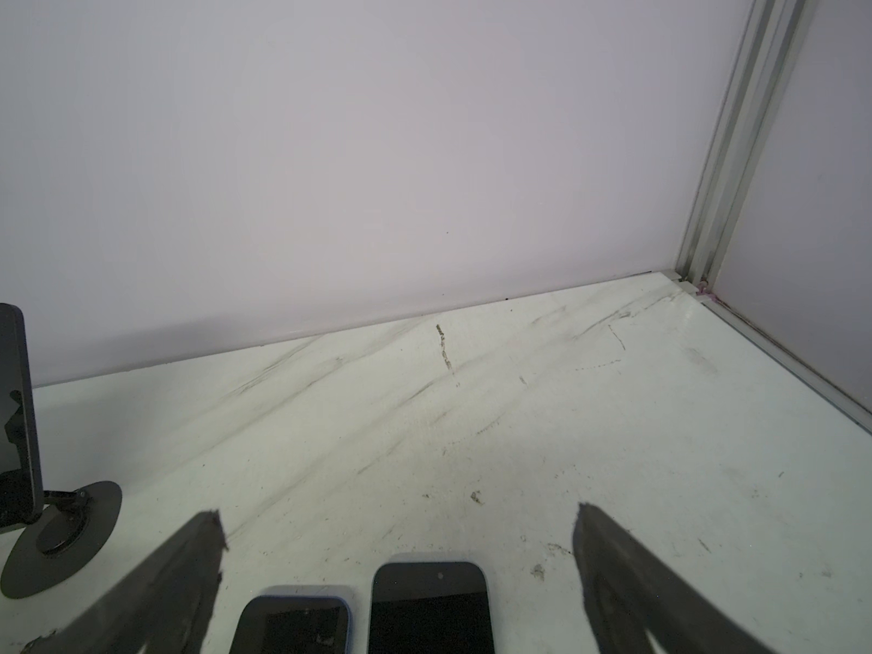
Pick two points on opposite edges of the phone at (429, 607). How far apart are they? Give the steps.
Physical size: about 6.9 cm
Endpoints: (371, 607), (489, 607)
Size in pixels = 489 - 371 = 118 px
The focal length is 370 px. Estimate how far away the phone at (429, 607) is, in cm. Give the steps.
Distance from the camera = focal length * physical size / size in pixels = 370 * 6.9 / 118 = 21.6 cm
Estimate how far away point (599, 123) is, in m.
0.38
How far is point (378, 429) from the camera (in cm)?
33.2
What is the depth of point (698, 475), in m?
0.26
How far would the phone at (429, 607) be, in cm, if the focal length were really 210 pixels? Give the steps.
Distance from the camera = focal length * physical size / size in pixels = 210 * 6.9 / 118 = 12.3 cm
